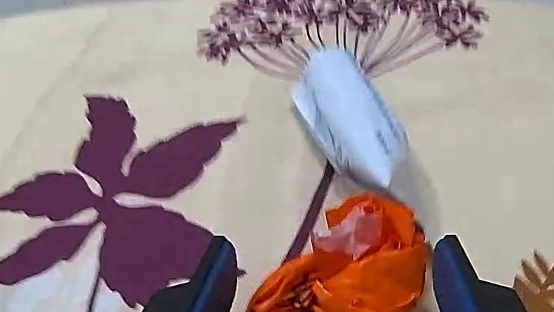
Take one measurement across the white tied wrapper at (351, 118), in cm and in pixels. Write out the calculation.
Physical span: about 3.0 cm
Endpoints: (317, 142), (381, 98)
Apparent span = sqrt((381 - 317)^2 + (142 - 98)^2) = 78 px
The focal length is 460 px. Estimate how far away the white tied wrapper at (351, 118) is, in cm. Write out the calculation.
Distance = focal length * physical span / apparent span = 460 * 3.0 / 78 = 17.7 cm
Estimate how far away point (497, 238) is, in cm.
15.8
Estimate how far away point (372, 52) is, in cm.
24.2
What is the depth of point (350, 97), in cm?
17.8
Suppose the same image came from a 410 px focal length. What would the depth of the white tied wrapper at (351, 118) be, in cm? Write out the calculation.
Distance = focal length * physical span / apparent span = 410 * 3.0 / 78 = 15.8 cm
